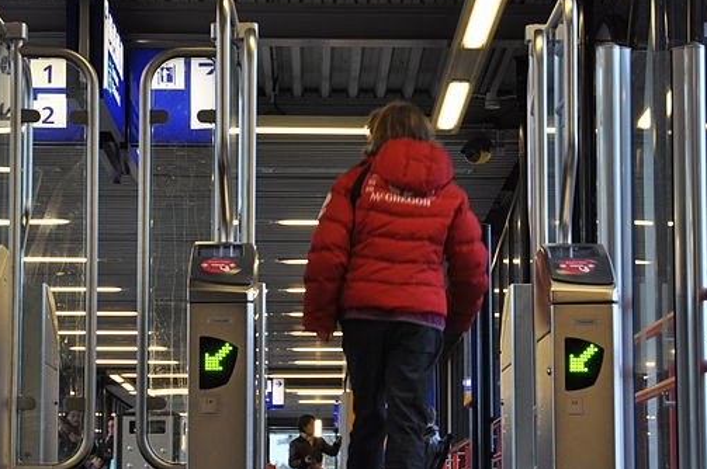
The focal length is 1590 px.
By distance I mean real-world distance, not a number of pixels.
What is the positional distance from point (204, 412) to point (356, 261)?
32.5 inches

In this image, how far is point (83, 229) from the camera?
344 inches

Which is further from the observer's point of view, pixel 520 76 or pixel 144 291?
pixel 520 76

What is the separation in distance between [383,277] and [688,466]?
6.40 feet

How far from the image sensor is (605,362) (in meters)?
5.90

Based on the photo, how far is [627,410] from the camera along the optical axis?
732 cm

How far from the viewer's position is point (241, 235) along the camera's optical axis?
7387 millimetres

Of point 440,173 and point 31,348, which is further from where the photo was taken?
point 31,348

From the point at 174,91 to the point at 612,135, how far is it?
12.2 feet

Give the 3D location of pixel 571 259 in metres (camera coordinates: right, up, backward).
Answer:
(0.82, -0.09, -6.04)

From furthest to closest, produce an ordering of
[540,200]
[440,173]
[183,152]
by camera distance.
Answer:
[183,152]
[540,200]
[440,173]

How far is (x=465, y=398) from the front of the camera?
21.0 m

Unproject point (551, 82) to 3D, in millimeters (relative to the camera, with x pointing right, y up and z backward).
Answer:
(947, 729, -7661)

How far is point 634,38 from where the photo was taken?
10.7 metres

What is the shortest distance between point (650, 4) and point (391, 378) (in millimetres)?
5089

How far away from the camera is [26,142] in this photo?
842 cm

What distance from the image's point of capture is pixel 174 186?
917cm

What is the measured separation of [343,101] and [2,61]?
25.9ft

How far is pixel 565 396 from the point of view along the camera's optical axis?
232 inches

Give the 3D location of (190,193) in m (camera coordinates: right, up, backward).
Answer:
(-0.94, 0.24, -9.22)

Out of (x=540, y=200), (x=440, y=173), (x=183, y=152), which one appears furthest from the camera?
(x=183, y=152)

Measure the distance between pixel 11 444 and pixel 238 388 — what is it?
4.32 feet
